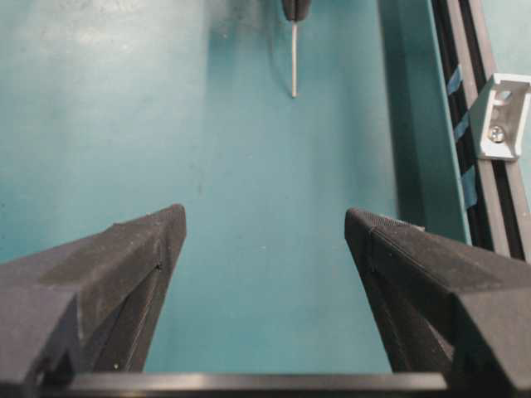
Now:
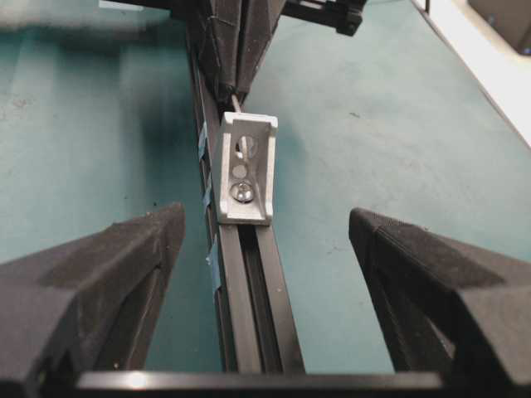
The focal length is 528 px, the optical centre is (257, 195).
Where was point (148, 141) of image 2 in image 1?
[395, 66]
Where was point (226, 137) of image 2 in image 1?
[492, 92]
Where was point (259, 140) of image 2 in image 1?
[516, 94]
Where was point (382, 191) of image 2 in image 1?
out of view
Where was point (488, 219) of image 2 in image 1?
out of view
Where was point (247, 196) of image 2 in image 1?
[500, 137]
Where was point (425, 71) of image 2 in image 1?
out of view
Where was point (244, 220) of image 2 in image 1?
[497, 157]
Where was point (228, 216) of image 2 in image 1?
[486, 154]
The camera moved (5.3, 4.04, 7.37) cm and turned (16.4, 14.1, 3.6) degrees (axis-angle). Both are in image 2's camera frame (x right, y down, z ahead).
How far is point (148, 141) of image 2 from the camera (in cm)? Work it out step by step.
Same point in image 1: (395, 66)
Lens distortion: small
Without the rotation = (395, 66) rotated by (-16.4, -14.1, -3.6) degrees = (256, 218)
Disparity in x = 256 - 148 = 108 px
Pixels from centre = 256 - 257 = -1 px
Depth = (focal length * move right - pixels from centre * move ahead) / disparity = (528 * 5.3 - (-1) * 7.37) / 108 = (2798.4 - (-7.37)) / 108 = 2805.77 / 108 = 26.0 cm
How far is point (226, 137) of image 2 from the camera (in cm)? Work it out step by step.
Same point in image 1: (492, 92)
Lens distortion: small
Without the rotation = (492, 92) rotated by (-16.4, -14.1, -3.6) degrees = (344, 238)
Disparity in x = 344 - 226 = 118 px
Pixels from centre = 344 - 257 = 87 px
Depth = (focal length * move right - pixels from centre * move ahead) / disparity = (528 * 5.3 - 87 * 7.37) / 118 = (2798.4 - 641.19) / 118 = 2157.21 / 118 = 18.3 cm
